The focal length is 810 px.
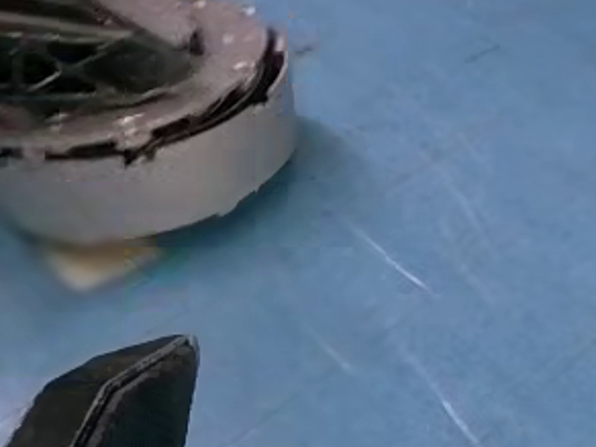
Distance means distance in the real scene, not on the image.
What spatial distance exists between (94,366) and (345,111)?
203 mm

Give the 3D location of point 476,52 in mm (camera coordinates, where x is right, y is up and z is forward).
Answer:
(68, 64, 305)

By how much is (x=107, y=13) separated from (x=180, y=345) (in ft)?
0.40

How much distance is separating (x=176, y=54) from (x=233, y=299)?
64 mm

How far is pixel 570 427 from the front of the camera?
17.7cm

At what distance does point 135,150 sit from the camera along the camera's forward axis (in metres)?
0.20

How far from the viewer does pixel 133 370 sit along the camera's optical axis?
86mm

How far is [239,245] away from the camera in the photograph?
231mm

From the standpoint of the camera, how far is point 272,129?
0.753ft

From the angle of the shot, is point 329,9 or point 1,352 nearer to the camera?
point 1,352

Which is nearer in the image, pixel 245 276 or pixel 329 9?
pixel 245 276

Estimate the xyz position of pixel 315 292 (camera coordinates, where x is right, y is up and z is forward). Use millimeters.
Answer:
(5, -19, 215)

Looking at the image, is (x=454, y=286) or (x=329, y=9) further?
(x=329, y=9)

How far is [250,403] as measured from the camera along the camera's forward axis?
0.19 m

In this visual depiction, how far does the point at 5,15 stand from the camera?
0.612 feet

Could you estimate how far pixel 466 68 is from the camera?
29.6 cm

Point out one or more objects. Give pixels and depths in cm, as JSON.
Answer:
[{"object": "housing", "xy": [143, 135], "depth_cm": 20.3}]

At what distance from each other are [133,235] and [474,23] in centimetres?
17.3
